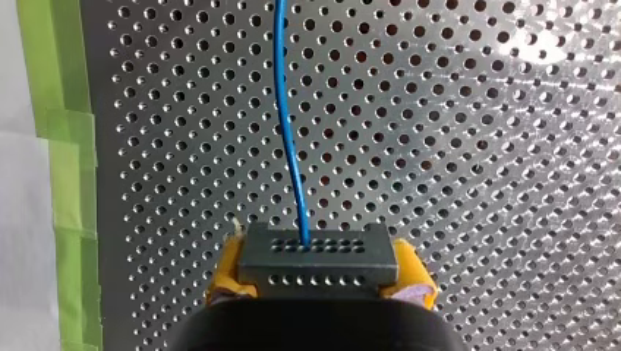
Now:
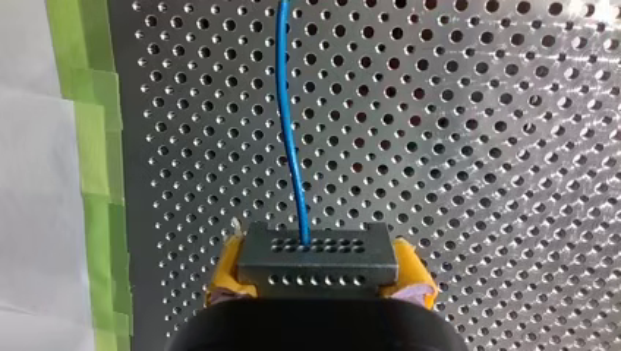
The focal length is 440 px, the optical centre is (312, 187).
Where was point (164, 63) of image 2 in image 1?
[140, 106]
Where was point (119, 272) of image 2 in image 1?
[89, 304]
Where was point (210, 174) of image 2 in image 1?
[182, 209]
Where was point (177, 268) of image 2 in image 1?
[149, 300]
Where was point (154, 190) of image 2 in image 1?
[127, 225]
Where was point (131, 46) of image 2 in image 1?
[107, 88]
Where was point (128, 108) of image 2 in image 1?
[103, 146]
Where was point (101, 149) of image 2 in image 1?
[75, 186]
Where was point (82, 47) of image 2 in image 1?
[59, 89]
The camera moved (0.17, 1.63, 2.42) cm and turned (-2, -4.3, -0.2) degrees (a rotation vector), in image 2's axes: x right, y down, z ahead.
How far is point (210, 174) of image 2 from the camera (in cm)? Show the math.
Same point in image 1: (182, 209)
Lens distortion: small
Corrected for the turn = (182, 209) rotated by (2, 4.3, 0.2) degrees = (217, 193)
Disparity in y = 193 − 174 = 19 px
Pixels from centre = 193 − 187 = 6 px
Depth = (focal length × move down − pixels from centre × move ahead) ÷ disparity = (440 × 1.63 − 6 × 2.42) ÷ 19 = (717.2 − 14.52) ÷ 19 = 702.68 ÷ 19 = 37.0 cm
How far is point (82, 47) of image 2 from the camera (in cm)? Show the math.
Same point in image 1: (59, 89)
Lens distortion: small
Corrected for the turn = (59, 89) rotated by (2, 4.3, 0.2) degrees = (100, 76)
Disparity in y = 76 − 47 = 29 px
Pixels from centre = 76 − 187 = -111 px
Depth = (focal length × move down − pixels from centre × move ahead) ÷ disparity = (440 × 1.63 − (-111) × 2.42) ÷ 29 = (717.2 − (-268.62)) ÷ 29 = 985.82 ÷ 29 = 34.0 cm
